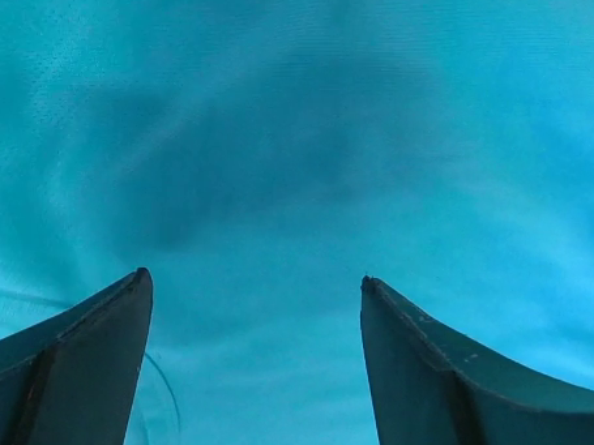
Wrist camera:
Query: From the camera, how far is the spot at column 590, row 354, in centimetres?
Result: 27.9cm
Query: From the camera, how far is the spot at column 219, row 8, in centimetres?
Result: 13.6cm
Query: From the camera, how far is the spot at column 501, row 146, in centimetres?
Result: 18.6cm
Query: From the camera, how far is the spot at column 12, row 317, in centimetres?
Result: 17.1cm
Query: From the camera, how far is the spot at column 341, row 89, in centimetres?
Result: 15.8cm
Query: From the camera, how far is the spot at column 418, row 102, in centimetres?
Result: 16.7cm
